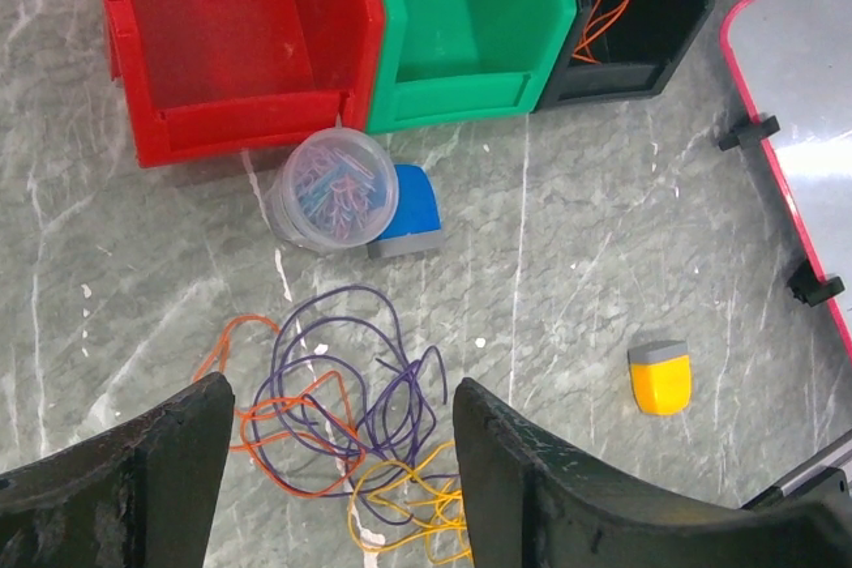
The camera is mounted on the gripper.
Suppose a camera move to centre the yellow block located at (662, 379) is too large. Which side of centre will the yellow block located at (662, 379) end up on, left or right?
left
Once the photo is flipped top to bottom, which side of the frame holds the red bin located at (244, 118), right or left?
left
